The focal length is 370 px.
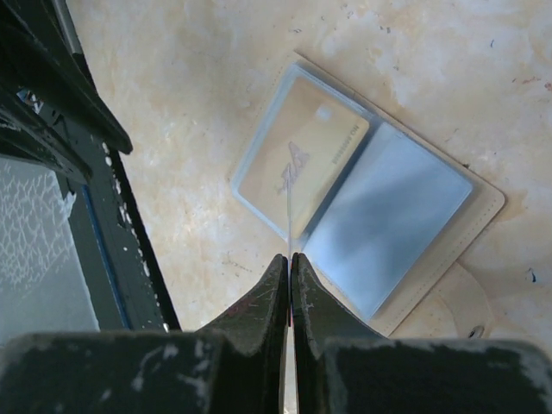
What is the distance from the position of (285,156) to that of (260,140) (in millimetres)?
21

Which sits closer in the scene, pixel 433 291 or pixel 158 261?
pixel 433 291

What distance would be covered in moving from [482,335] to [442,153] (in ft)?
0.307

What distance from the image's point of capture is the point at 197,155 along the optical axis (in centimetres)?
31.2

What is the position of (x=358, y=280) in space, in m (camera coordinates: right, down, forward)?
(0.047, 0.042, 0.209)

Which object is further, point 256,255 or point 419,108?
point 256,255

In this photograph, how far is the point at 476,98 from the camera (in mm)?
175

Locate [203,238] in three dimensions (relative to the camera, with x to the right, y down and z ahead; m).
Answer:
(-0.060, 0.026, 0.313)

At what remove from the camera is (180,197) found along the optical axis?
330 mm

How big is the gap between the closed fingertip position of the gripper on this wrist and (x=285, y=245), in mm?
108

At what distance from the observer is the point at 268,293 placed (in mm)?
100

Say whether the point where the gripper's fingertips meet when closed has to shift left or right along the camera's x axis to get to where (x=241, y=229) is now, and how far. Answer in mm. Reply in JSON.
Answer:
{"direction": "left", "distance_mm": 32}

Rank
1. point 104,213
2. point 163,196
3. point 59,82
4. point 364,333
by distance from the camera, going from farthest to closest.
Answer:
point 104,213
point 163,196
point 59,82
point 364,333

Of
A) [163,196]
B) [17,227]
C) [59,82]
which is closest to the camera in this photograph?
[59,82]

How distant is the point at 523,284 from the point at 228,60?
0.242 meters

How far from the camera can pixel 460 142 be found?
180mm

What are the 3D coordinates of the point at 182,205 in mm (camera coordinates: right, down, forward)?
(-80, -1, 329)

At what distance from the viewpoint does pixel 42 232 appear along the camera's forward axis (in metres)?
0.513

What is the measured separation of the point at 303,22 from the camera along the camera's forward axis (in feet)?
0.782

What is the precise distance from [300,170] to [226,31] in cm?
13.6

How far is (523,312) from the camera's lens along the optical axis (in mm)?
165

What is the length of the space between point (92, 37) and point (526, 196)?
443mm

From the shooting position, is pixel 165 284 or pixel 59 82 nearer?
pixel 59 82

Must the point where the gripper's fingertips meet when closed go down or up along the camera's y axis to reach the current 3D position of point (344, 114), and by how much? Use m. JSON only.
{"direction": "up", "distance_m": 0.073}

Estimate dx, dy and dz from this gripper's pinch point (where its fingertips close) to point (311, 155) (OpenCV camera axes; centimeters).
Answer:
(1.5, -5.2, 7.1)

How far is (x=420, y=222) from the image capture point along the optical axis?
0.598 ft

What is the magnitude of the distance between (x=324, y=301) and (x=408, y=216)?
11.0 cm
